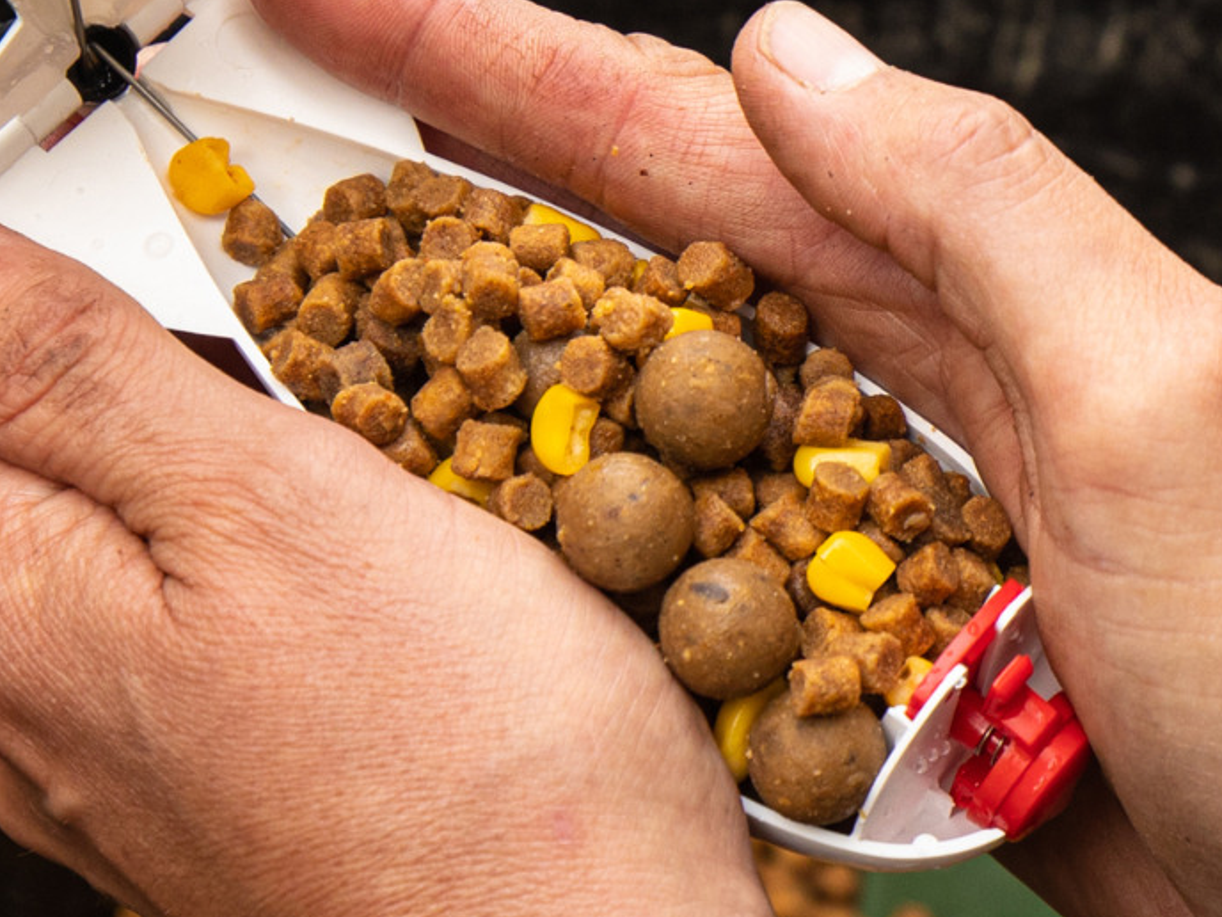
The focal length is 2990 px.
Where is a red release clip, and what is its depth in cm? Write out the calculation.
Location: (1006, 731)
Opposite edges: (974, 617), (1032, 825)
Size in pixels = sqrt((1032 - 974)^2 + (825 - 617)^2) = 216 px
Real size: about 2.5 cm
Depth = focal length * real size / size in pixels = 2990 * 2.5 / 216 = 34.6 cm
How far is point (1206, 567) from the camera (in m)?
0.34
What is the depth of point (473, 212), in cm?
38.7
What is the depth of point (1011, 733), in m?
0.35
